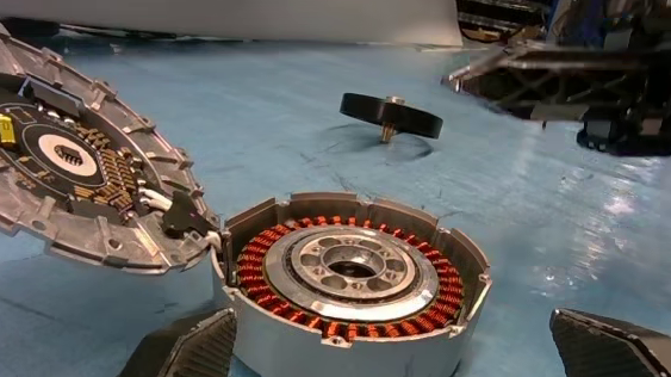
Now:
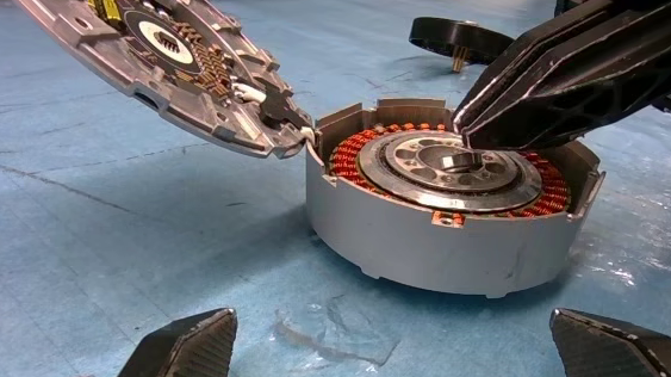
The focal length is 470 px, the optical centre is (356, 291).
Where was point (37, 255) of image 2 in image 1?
out of view
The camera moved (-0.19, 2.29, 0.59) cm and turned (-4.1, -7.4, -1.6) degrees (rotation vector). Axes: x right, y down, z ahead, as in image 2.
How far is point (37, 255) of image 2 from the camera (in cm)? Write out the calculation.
Match in image 1: out of view, so can't triangulate
Depth by eye: about 13.6 cm
